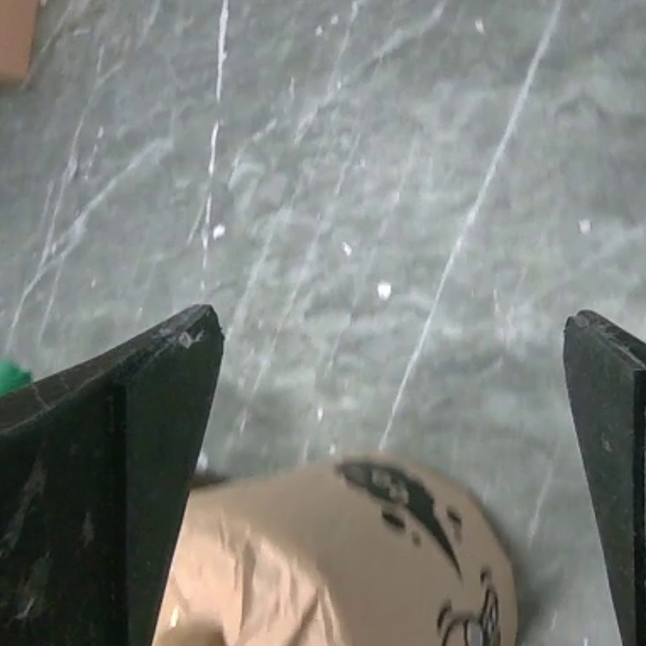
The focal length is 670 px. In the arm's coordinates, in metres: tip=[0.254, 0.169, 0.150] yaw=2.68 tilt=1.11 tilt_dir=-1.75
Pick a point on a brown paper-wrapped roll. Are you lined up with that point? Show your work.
Brown paper-wrapped roll: at (366, 552)
Going straight down, the gripper lands at: (580, 331)
Offset right in the picture ≈ -0.039 m
Offset up in the picture ≈ -0.067 m
Picture right, in the arm's axes = (cos(yaw), sin(yaw)) = (cos(2.68), sin(2.68)) = (-0.895, 0.445)
Picture up, in the arm's axes = (-sin(yaw), cos(yaw)) = (-0.445, -0.895)
Move = offset right * picture right + offset up * picture up = -0.039 * (-0.895, 0.445) + (-0.067) * (-0.445, -0.895) = (0.065, 0.043) m
New position = tip + move = (0.254, 0.169) + (0.065, 0.043) = (0.319, 0.212) m
Distance to move = sqrt(0.065^2 + 0.043^2) = 0.078 m
Lined up (within 0.02 m)? 0.078 >= 0.02, so no
